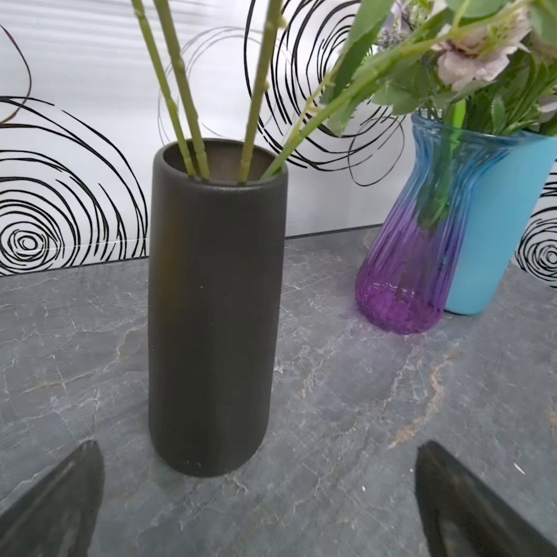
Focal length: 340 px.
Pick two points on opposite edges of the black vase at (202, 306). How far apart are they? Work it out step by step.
True size ≈ 7.6 cm
Opposite edges: (148, 304), (279, 311)
Size in pixels = √((279 - 148)² + (311 - 304)²) = 131 px
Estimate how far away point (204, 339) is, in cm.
18.6
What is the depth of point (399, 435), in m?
0.304
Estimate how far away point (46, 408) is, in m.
0.285
